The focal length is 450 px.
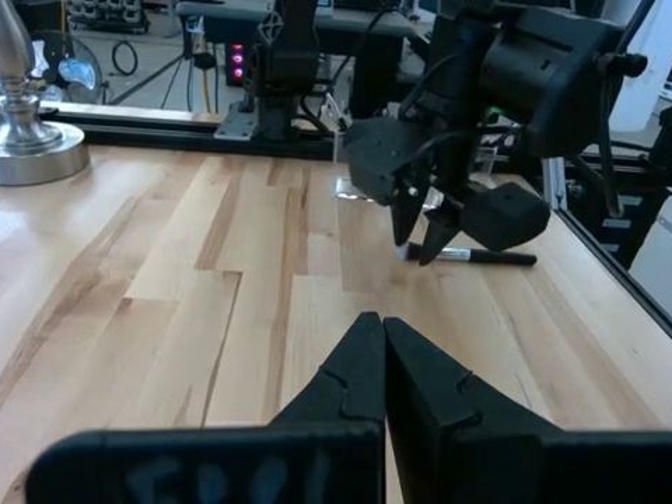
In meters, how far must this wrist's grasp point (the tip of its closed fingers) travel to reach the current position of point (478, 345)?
0.26

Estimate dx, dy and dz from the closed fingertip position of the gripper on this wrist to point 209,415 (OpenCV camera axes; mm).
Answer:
(-89, 79, 164)

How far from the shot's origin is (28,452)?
0.802 ft

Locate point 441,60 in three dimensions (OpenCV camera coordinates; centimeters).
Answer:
(7.3, -13.2, 31.2)

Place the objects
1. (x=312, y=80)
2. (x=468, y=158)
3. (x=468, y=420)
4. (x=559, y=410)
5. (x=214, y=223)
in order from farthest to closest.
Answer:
(x=312, y=80), (x=214, y=223), (x=468, y=158), (x=559, y=410), (x=468, y=420)

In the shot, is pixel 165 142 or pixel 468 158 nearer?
pixel 468 158

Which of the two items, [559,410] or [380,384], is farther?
[559,410]

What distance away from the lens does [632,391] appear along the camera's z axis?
0.32 meters

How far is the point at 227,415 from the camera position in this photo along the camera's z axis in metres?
0.28

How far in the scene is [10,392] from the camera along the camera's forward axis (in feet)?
0.90

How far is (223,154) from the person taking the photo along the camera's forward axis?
63.2cm

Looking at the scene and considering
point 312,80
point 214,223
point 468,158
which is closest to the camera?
point 468,158

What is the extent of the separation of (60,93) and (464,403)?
3.43 m

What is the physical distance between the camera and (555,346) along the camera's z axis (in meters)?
0.35

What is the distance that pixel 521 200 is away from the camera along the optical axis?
0.33 metres

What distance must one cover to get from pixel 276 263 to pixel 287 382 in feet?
0.47

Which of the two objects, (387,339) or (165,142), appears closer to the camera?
(387,339)

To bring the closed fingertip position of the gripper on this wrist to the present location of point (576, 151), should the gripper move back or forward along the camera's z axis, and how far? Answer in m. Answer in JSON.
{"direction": "forward", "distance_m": 0.167}

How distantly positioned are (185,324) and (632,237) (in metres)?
0.69

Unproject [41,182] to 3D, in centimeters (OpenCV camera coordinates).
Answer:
(-33.3, -7.8, 51.5)

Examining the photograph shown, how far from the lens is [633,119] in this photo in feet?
11.70

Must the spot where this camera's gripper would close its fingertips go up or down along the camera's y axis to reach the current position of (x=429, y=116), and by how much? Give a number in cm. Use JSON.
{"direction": "up", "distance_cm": 12.0}

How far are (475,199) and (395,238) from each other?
11.4 cm

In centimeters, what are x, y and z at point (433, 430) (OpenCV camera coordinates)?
(1.4, 2.6, 6.5)

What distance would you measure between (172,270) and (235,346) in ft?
0.36

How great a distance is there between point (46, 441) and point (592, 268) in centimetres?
47.9

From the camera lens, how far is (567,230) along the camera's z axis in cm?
52.3
